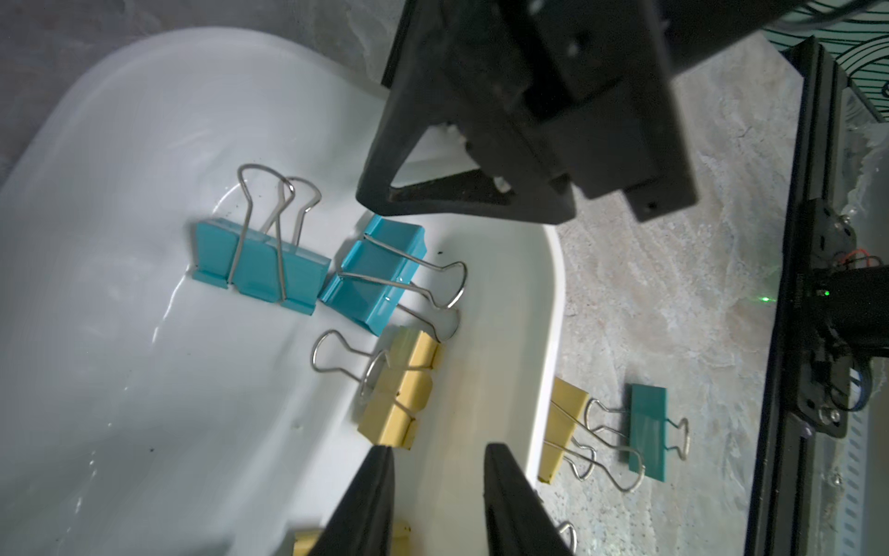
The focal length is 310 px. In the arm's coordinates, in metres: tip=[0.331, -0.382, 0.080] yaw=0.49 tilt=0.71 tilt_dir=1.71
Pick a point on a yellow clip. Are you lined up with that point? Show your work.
Yellow clip: pixel (400, 391)
Spot straight below the gripper: (405, 420)
Gap right in the picture ≈ -0.004 m
Gap up in the picture ≈ 0.014 m
Picture right, in the arm's axes = (cos(yaw), sin(yaw)) = (cos(0.49), sin(0.49)) = (0.882, 0.471)
Picture up, in the arm's axes = (-sin(yaw), cos(yaw)) = (-0.471, 0.882)
Move = gap right × picture right + gap up × picture up = -0.004 × (0.882, 0.471) + 0.014 × (-0.471, 0.882) = (-0.010, 0.010) m
New position = tip + move = (0.331, -0.382) + (-0.010, 0.010) = (0.321, -0.372) m
Length of the move = √((-0.010)² + 0.010²) = 0.014 m
Lined up (within 0.02 m)? 0.014 < 0.02, so yes
